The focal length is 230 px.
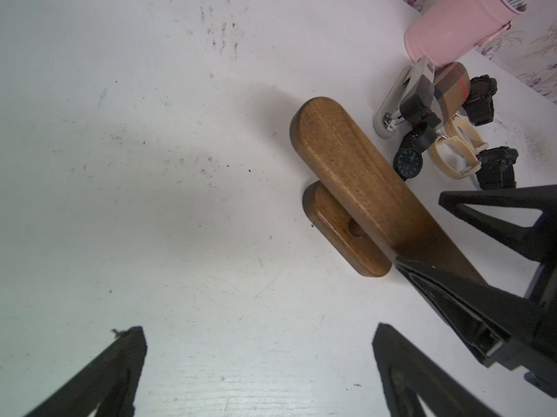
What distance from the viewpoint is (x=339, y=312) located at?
0.262 metres

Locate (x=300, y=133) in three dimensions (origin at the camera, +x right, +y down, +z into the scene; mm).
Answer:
(16, -53, 178)

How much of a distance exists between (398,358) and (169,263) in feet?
0.590

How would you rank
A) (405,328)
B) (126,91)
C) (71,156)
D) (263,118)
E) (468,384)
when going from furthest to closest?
1. (468,384)
2. (405,328)
3. (263,118)
4. (126,91)
5. (71,156)

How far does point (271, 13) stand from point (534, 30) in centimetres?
59.8

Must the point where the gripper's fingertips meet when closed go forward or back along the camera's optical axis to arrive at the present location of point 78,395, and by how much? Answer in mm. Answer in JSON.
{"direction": "back", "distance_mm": 36}

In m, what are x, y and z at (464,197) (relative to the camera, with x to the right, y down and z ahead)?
(0.155, -0.009, 0.209)

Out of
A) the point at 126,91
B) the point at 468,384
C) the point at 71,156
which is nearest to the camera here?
the point at 71,156

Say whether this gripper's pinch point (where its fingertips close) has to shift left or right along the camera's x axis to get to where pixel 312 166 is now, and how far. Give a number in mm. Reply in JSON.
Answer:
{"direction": "right", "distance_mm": 33}

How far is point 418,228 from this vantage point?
0.216 meters

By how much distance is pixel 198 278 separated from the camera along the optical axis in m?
0.208

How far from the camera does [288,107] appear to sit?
0.946 ft

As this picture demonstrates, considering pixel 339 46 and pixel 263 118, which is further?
pixel 339 46

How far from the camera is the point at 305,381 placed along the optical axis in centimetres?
23.2

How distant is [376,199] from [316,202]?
65 mm

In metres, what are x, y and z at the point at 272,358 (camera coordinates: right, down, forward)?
(-0.007, 0.132, 0.223)

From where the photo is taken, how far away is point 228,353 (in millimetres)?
207

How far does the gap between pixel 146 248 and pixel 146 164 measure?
0.235ft

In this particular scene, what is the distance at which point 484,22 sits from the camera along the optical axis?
347mm

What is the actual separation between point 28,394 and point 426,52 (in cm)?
60.4

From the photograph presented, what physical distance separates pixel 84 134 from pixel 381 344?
254mm

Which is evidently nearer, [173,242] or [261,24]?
[173,242]

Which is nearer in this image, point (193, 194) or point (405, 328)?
point (193, 194)

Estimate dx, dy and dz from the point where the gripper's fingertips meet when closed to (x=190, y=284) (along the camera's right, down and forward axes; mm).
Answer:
(-71, 14, 109)

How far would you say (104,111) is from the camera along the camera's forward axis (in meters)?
0.200

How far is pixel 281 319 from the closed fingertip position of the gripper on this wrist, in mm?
148

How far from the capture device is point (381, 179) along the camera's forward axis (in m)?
0.206
